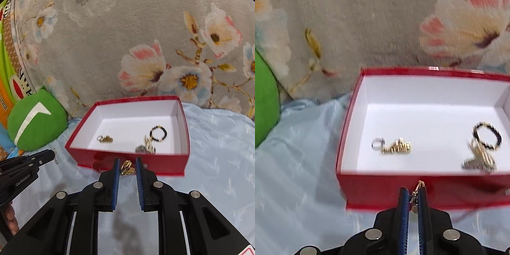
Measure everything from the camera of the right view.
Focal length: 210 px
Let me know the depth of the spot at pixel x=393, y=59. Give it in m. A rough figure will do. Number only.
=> 0.44
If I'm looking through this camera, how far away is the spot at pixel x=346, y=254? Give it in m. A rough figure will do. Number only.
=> 0.07
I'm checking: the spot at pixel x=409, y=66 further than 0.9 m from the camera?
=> No
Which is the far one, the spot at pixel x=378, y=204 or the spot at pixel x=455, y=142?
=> spot at pixel x=455, y=142
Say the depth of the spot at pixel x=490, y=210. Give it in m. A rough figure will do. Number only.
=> 0.28
